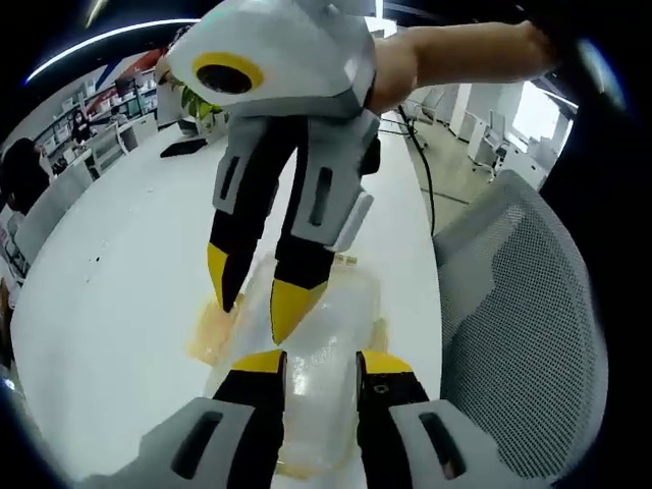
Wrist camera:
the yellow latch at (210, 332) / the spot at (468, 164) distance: 360.5 centimeters
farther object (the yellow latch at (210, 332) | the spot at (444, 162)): The spot at (444, 162)
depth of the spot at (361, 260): 28.0 centimeters
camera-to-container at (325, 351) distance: 20.1 centimeters
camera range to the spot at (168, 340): 18.7 centimeters
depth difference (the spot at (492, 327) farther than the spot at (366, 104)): 10.4 centimeters
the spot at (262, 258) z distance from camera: 27.2 centimeters
